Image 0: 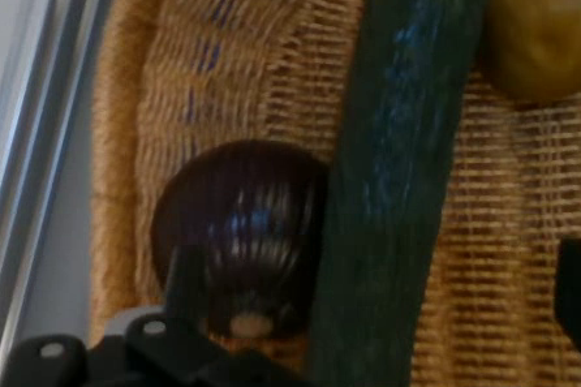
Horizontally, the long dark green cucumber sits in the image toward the right.
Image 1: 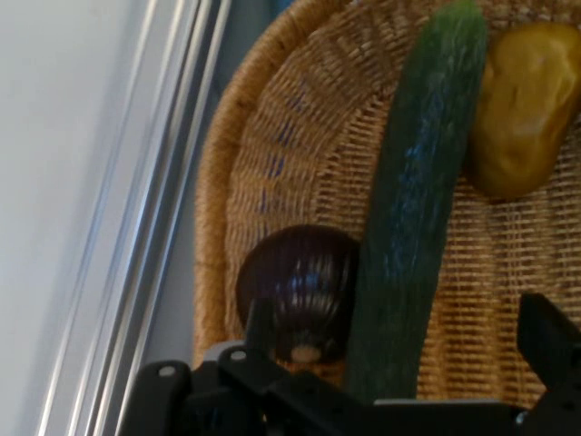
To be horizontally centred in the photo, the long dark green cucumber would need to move left.
